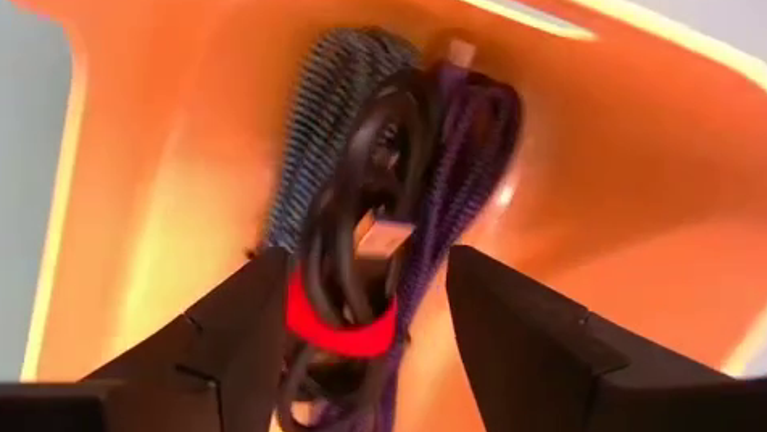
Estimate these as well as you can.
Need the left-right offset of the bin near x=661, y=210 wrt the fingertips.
It's 2.7 in to the right.

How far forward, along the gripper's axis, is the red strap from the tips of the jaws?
0.8 in ahead.

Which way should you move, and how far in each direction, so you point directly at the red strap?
0.1 in to the left and 1.3 in down, roughly.

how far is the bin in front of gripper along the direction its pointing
0.7 in in the pointing direction.

